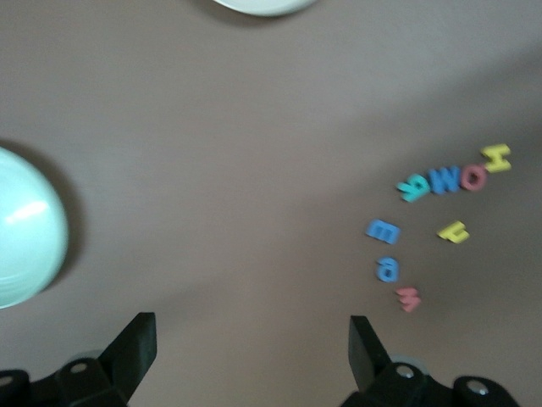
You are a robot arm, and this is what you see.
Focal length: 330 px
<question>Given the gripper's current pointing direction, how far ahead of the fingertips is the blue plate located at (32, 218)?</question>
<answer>~9.1 inches</answer>
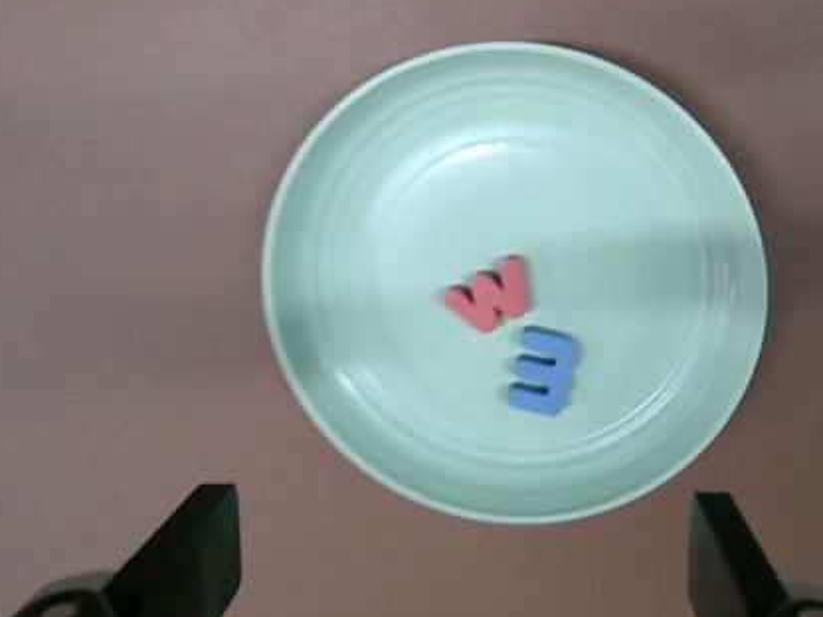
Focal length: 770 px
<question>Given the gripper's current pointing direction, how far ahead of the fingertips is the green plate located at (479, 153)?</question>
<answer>~6.1 inches</answer>
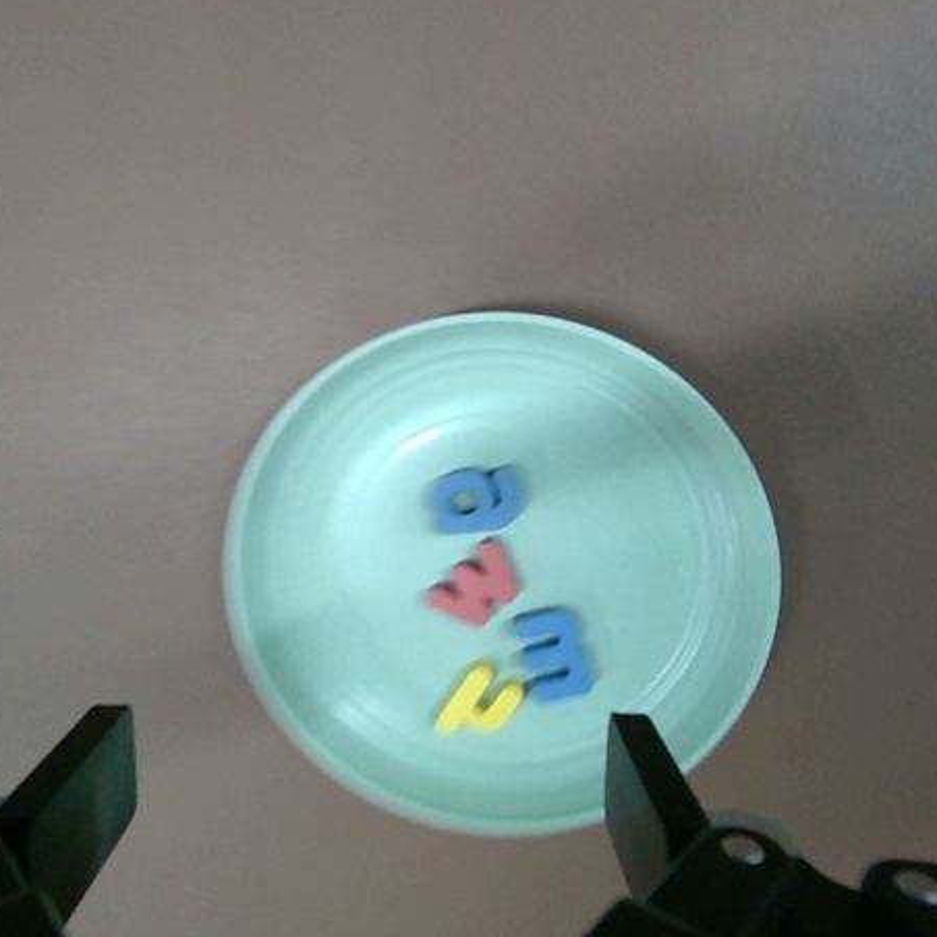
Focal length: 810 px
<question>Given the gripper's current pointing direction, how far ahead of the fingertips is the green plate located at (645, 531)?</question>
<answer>~5.5 inches</answer>
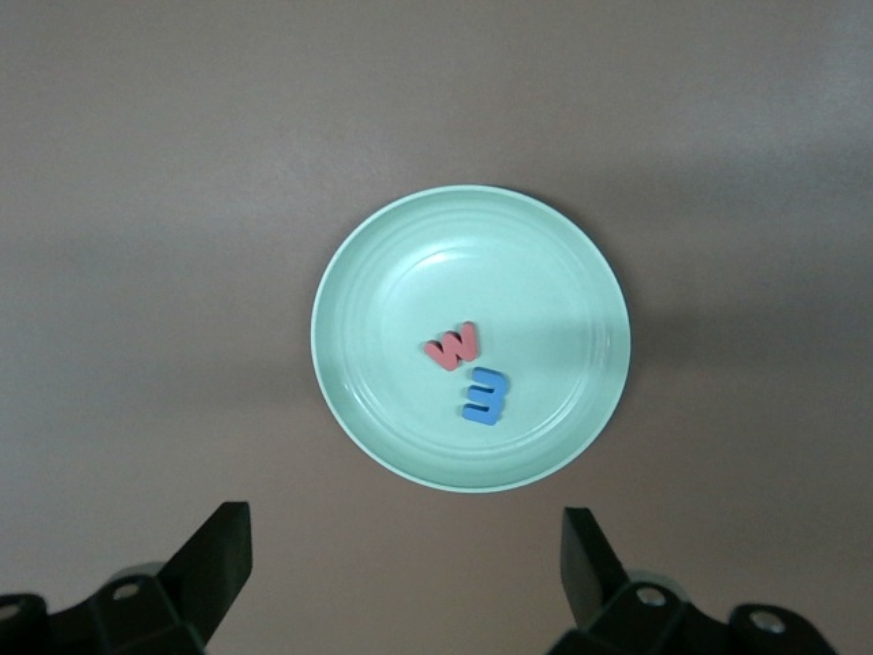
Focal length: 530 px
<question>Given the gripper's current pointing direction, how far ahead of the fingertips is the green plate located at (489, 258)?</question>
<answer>~7.1 inches</answer>
